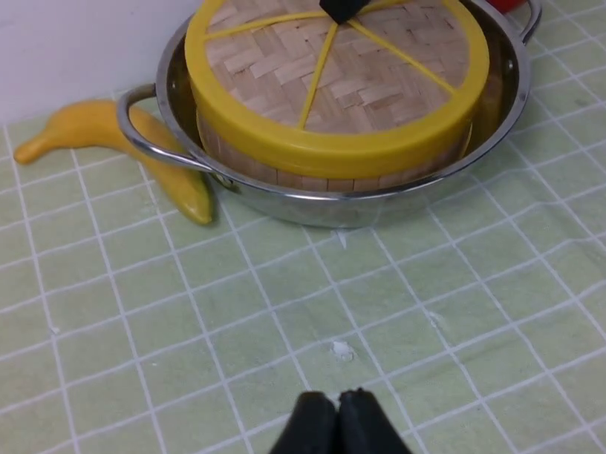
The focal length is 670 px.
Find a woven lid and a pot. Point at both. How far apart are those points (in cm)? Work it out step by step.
Woven lid: pixel (339, 101), depth ≈ 44.4 cm
Pot: pixel (313, 208), depth ≈ 45.2 cm
Gap across the image ≈ 7.2 cm
Depth gap = 45.2 − 44.4 = 0.8 cm
Total distance = √(gap across the image² + depth gap²) = √(7.2² + 0.8²) = 7.2 cm
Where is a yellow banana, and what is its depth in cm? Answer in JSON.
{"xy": [82, 127], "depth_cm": 54.5}
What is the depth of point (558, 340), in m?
0.439
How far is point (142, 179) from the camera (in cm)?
54.0
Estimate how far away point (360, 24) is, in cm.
47.5
